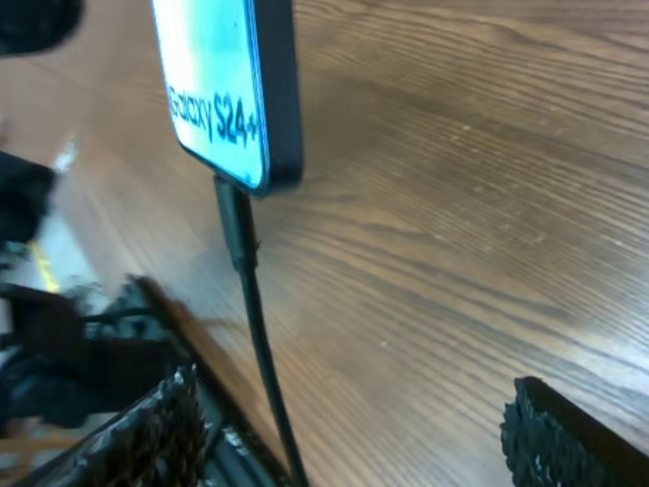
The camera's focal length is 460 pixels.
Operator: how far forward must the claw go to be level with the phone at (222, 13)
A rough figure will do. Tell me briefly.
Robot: Something like 17 mm.
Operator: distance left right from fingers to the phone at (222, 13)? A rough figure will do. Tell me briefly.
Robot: Looks like 25 mm to the left.
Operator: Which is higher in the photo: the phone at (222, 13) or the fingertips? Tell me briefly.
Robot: The phone at (222, 13) is higher in the photo.
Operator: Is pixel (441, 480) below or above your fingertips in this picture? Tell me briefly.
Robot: In the picture, pixel (441, 480) is below the fingertips.
